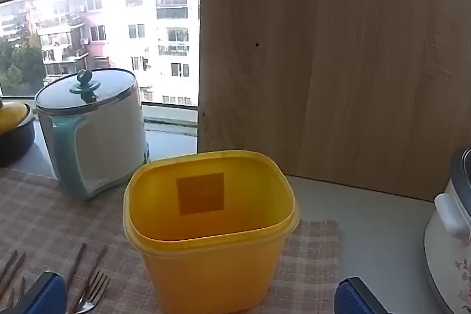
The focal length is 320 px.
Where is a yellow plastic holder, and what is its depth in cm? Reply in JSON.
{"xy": [208, 222], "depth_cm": 37.1}
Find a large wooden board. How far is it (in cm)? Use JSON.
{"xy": [357, 53], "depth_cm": 40.3}
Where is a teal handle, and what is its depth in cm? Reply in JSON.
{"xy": [65, 130], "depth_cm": 39.8}
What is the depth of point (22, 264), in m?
0.385
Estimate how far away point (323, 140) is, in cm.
48.4
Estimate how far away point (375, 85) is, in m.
0.416
